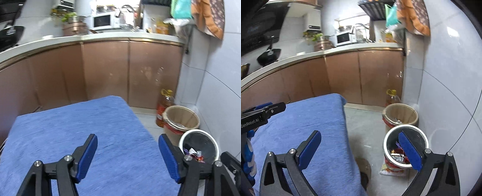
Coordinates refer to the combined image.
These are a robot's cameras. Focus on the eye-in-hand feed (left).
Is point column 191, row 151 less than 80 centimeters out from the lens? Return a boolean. True
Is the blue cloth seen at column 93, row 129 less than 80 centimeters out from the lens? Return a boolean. True
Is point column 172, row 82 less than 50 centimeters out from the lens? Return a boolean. False
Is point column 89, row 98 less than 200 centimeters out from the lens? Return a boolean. True
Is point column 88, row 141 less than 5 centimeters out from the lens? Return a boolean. False
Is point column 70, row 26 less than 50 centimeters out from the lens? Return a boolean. False
